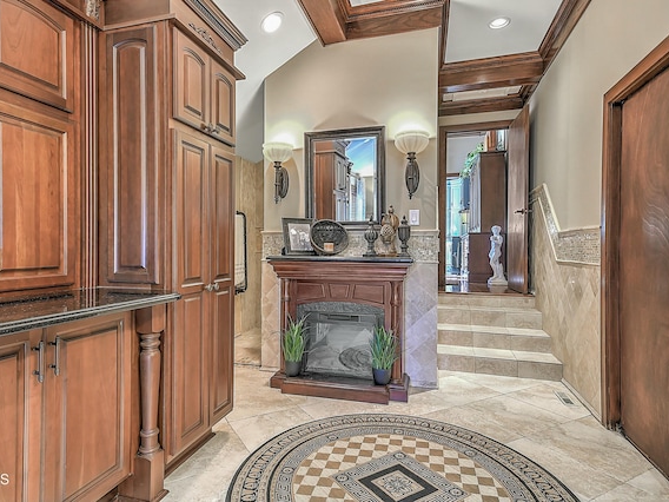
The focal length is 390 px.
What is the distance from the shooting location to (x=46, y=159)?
157 centimetres

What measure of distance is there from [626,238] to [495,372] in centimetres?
158

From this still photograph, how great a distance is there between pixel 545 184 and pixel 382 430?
9.75 ft

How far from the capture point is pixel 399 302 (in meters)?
3.00

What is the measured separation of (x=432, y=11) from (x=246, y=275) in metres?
3.29

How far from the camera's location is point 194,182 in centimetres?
192

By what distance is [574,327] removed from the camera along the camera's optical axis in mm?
3050

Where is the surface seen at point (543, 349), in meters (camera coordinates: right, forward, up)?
(1.92, 3.61, -0.91)

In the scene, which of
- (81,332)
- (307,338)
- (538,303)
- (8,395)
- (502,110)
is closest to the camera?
(8,395)

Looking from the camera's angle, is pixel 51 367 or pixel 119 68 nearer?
pixel 51 367

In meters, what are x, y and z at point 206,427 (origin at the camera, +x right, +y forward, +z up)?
(-0.69, 2.06, -0.95)

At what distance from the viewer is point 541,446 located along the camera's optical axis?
2.23 m

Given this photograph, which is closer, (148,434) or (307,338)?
(148,434)

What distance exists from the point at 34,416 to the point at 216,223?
1.18 metres

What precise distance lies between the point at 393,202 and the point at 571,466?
212 centimetres

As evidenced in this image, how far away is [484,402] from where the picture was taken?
2.85m

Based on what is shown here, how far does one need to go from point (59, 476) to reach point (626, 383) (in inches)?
116

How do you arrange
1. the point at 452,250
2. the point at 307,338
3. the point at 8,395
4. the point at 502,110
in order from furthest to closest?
the point at 452,250 → the point at 502,110 → the point at 307,338 → the point at 8,395

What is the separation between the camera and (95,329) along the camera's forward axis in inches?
56.9

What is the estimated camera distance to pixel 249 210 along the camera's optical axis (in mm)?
4659

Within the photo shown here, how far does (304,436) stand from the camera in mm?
2293

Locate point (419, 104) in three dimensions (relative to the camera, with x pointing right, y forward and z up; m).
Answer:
(0.71, 3.23, 1.22)

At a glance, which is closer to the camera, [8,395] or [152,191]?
[8,395]
